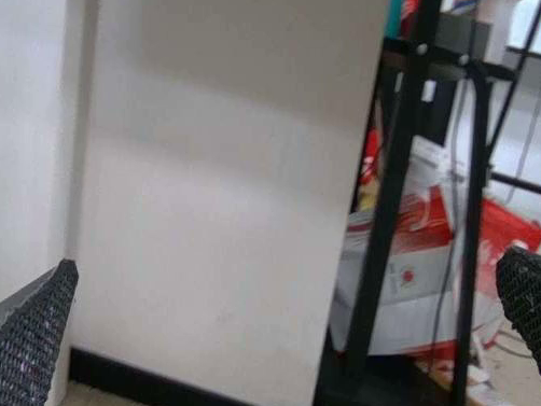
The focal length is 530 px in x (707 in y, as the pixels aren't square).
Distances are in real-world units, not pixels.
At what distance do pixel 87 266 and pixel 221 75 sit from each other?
320 mm

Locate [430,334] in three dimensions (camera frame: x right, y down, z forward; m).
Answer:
(0.296, 0.185, 0.981)

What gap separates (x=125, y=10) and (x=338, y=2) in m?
0.314

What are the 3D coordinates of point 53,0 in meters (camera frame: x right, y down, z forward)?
(-0.331, -0.231, 0.784)

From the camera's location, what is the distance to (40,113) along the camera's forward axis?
81.2 cm

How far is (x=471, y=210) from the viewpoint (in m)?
0.922

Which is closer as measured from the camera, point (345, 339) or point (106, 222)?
point (106, 222)

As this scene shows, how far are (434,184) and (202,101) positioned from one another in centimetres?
56.1

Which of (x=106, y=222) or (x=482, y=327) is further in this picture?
(x=482, y=327)

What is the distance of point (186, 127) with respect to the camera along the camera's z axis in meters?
0.798

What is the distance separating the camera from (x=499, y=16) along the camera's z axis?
977 millimetres

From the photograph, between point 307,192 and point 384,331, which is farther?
point 384,331

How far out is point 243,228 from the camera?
818 millimetres

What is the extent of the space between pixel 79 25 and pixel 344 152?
1.327 feet

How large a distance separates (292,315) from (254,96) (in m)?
0.265

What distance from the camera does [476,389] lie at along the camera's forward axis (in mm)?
1010

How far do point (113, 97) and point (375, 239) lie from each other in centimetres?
47.5

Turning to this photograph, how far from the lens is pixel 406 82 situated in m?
0.887

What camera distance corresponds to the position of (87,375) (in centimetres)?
85.3

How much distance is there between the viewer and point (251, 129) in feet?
2.609

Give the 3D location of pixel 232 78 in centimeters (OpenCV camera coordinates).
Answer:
(-5.9, -13.9, 78.5)
